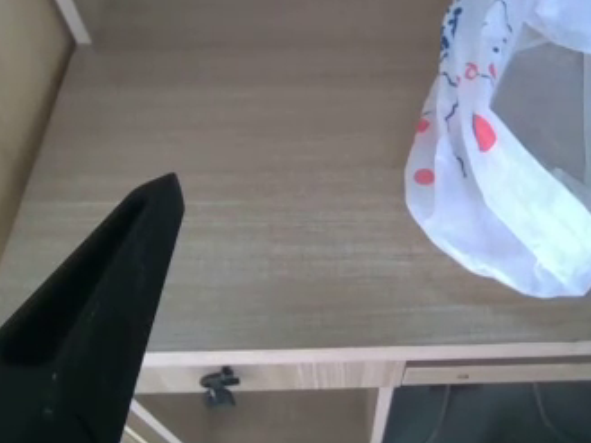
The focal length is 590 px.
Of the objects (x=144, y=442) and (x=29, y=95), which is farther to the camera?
(x=144, y=442)

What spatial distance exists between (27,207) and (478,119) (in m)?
0.352

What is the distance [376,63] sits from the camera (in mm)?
555

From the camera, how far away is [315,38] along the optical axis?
0.579m

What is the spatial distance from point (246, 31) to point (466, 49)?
247mm

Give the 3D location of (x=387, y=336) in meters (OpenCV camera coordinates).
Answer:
(0.064, 0.080, 0.407)

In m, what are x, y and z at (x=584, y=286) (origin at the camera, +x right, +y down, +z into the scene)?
(0.200, 0.045, 0.392)

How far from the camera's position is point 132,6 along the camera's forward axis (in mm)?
616

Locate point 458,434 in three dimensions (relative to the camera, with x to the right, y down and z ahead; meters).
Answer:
(0.282, 0.368, 0.997)

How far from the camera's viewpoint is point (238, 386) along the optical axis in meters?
0.484

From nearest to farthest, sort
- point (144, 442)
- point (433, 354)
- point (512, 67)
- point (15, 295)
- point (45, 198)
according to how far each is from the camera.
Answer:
point (433, 354), point (15, 295), point (45, 198), point (512, 67), point (144, 442)

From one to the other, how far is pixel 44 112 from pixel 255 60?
195 mm

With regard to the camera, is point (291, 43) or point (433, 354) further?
point (291, 43)

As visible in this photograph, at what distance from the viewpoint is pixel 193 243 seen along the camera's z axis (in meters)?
0.461

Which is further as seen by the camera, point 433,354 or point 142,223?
point 433,354

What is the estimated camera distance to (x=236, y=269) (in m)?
0.445

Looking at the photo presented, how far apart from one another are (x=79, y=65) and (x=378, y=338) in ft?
1.246

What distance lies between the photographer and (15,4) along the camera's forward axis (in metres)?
0.502

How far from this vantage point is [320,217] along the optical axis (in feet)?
1.525

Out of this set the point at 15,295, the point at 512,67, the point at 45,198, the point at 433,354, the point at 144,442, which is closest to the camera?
the point at 433,354

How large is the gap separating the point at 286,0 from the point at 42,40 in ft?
0.767

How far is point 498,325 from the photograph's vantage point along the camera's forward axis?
40.5cm

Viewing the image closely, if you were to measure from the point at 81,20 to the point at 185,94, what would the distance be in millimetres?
124
